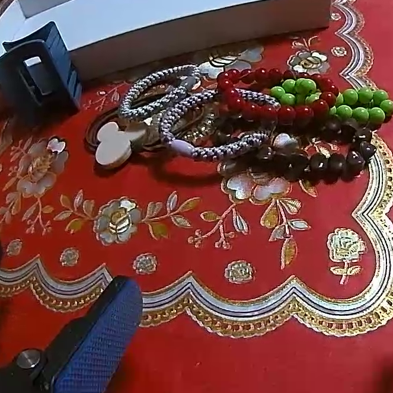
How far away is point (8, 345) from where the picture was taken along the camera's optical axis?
16.7 centimetres

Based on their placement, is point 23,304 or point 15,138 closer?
point 23,304

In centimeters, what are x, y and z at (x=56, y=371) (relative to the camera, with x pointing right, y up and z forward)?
(-3.4, -4.0, 7.4)

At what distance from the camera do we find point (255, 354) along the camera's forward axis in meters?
0.137

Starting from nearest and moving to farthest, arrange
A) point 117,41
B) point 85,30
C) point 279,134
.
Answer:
point 279,134 → point 117,41 → point 85,30

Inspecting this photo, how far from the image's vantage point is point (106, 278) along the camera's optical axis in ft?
0.570

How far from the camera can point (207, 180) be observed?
191 millimetres

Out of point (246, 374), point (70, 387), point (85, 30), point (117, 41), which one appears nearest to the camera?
point (70, 387)

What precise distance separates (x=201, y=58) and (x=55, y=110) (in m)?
0.117

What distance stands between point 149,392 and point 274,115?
0.469ft

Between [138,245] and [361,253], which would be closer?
[361,253]

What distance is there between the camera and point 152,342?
15.1 cm

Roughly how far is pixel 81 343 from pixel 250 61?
0.211 metres

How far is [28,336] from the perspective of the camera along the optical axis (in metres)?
0.167

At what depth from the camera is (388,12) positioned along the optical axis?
9.65 inches

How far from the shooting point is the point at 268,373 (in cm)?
13.1

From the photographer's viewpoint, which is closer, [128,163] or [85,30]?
[128,163]

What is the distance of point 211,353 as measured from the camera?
14.2 centimetres

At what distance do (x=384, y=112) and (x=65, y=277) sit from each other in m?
0.195

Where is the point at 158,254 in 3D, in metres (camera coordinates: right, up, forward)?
(-0.019, -0.028, 0.174)

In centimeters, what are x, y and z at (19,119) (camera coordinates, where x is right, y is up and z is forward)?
(-14.9, 5.9, 27.2)

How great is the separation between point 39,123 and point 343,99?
0.217 metres
